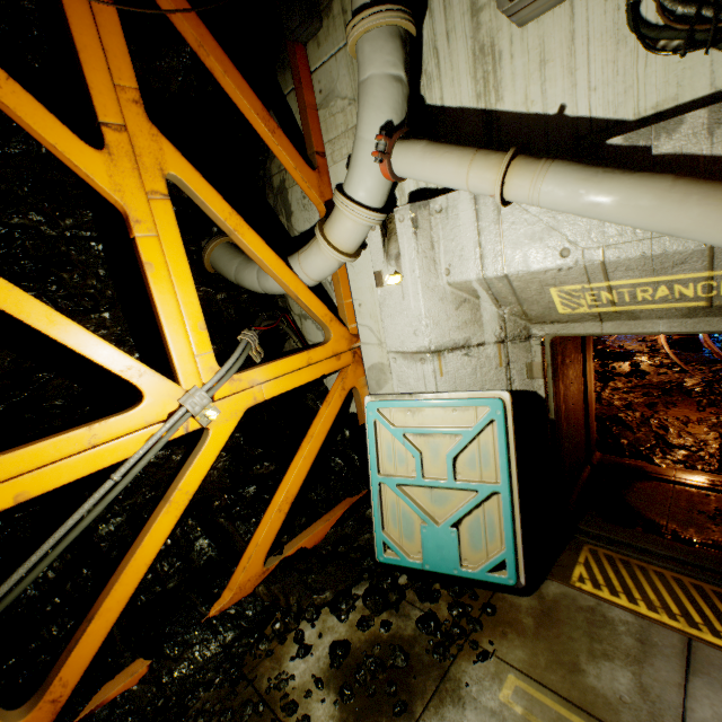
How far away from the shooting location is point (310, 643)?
11.9 ft

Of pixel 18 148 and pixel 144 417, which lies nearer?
pixel 144 417

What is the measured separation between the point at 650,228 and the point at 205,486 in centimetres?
565

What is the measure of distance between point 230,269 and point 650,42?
481 cm

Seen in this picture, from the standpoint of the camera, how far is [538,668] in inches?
120

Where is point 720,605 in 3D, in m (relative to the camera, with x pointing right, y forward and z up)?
(3.19, 3.21, -2.17)

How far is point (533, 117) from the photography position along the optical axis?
10.2 feet

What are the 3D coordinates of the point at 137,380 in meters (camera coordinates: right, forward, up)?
(-2.05, 3.30, -0.18)

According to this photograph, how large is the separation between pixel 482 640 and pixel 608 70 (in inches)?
191

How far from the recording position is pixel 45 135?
2.81 m

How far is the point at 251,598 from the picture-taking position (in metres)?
4.14

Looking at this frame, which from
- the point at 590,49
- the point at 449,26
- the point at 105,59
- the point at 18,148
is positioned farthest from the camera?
the point at 18,148

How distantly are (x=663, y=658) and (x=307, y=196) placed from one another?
6.24m

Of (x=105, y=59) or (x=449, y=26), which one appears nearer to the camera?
(x=105, y=59)

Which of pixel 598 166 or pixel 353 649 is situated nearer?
pixel 598 166

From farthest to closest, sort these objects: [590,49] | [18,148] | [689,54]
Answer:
[18,148] → [590,49] → [689,54]

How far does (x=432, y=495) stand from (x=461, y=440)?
758 mm

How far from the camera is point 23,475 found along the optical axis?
9.11 feet

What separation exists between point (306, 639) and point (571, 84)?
5.56 metres

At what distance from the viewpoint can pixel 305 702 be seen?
10.2 ft

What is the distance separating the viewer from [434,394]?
13.0 ft

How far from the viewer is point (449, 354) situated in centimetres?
403

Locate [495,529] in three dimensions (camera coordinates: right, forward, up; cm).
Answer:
(138, 369, -173)
